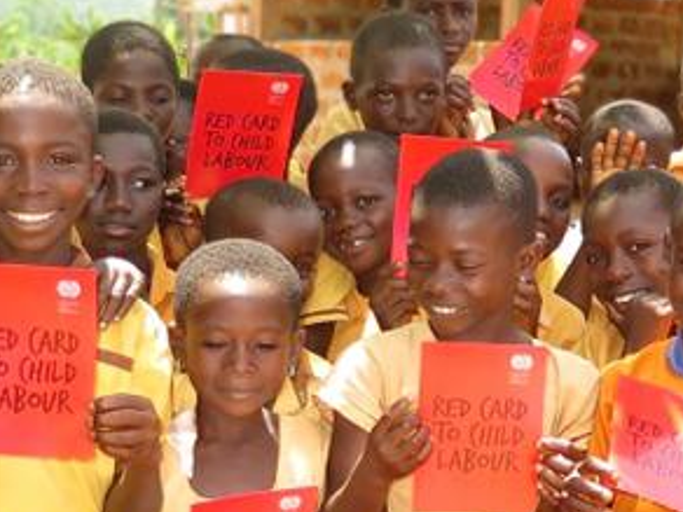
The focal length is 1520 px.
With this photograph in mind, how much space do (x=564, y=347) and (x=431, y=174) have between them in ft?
2.38

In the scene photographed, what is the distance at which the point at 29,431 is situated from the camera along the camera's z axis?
101 inches

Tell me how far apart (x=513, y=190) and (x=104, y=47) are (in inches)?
78.1

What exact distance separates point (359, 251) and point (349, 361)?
36.8 inches

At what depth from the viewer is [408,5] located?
554 cm

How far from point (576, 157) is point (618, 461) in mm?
2886

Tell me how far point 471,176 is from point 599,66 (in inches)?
363

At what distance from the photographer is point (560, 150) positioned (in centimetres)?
407

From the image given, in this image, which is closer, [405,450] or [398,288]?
[405,450]

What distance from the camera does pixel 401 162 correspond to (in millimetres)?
3557

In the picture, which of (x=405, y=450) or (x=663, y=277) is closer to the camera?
(x=405, y=450)

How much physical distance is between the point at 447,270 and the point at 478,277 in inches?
2.3

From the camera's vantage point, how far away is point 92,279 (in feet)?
8.28

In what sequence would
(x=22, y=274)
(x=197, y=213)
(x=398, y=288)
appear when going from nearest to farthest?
(x=22, y=274)
(x=398, y=288)
(x=197, y=213)

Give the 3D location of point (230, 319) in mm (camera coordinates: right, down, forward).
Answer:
(-201, 114, 2750)

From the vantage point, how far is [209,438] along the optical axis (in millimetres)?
2838

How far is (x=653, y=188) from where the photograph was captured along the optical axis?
3630 millimetres

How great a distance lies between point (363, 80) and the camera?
4.58 m

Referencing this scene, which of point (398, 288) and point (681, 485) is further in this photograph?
point (398, 288)

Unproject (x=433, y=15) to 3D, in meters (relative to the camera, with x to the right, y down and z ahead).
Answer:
(0.33, -0.86, 5.47)

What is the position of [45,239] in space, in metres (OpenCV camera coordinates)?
(-0.54, -0.03, 2.73)

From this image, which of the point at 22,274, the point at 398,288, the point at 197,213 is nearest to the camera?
the point at 22,274

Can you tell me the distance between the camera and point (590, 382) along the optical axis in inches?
115
